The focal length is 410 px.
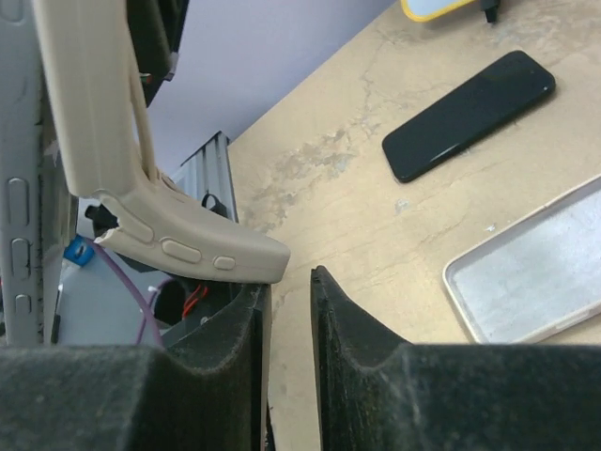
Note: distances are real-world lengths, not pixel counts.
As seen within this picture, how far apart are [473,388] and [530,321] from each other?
0.828ft

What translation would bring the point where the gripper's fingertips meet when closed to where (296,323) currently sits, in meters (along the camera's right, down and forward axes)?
(-0.001, 0.071, 0.218)

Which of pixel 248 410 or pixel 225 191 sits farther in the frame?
pixel 225 191

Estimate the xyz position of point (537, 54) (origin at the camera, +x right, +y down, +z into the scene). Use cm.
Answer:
(20.9, -15.0, 36.0)

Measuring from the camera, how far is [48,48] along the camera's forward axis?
0.062 m

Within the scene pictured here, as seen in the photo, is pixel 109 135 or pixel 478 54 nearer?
pixel 109 135

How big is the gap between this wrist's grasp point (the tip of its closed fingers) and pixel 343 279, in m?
0.217

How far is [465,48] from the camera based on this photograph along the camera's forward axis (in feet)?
1.399

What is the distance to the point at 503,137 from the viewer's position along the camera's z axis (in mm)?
335

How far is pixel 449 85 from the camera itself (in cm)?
41.2

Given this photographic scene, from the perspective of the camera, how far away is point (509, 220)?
29.4 centimetres

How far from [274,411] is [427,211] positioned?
208 millimetres

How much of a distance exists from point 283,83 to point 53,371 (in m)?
0.664

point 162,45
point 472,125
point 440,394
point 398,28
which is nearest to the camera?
point 440,394

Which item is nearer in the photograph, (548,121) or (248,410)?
(248,410)

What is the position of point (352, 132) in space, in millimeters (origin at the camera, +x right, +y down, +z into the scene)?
(60, -106, 470)

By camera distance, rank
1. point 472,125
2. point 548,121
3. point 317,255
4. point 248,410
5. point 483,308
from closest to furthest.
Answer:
point 248,410 → point 483,308 → point 548,121 → point 472,125 → point 317,255

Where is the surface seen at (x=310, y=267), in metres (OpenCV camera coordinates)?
(0.009, 0.040, 0.395)

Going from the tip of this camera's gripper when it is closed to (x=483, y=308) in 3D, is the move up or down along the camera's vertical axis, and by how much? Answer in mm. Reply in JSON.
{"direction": "down", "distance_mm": 37}

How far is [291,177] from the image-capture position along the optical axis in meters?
0.499

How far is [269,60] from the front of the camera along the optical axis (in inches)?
24.65

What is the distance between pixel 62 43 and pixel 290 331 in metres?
0.330

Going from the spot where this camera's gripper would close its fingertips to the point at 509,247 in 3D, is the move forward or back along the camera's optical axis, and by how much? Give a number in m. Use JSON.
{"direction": "forward", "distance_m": 0.130}

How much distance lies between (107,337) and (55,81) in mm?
573

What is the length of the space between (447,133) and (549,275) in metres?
0.161

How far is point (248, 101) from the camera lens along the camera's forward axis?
667mm

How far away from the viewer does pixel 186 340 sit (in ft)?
0.264
